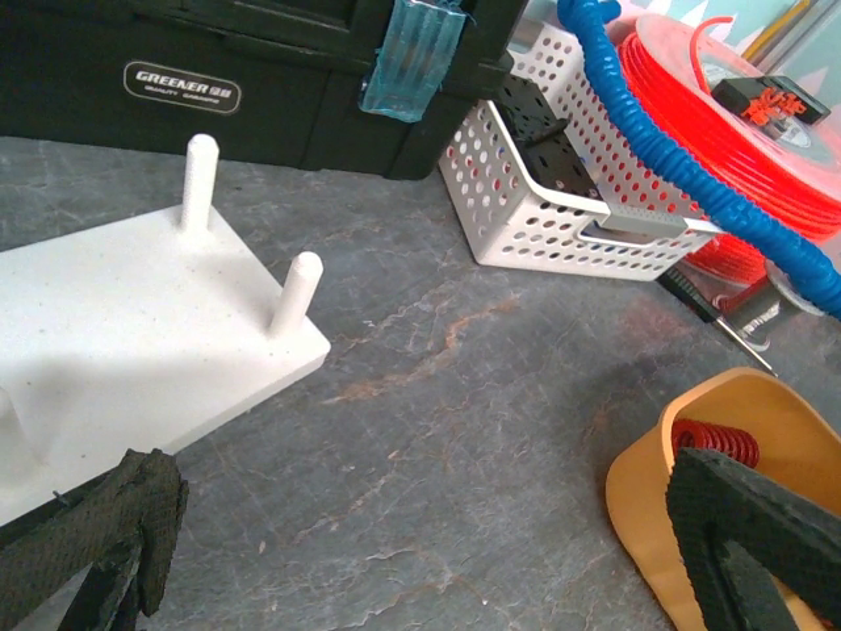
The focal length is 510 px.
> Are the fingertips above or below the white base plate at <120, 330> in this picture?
below
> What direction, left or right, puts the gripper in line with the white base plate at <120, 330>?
left
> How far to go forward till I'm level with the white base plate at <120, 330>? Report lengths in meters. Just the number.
0.134
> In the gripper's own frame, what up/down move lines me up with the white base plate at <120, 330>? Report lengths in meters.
down: 0.032
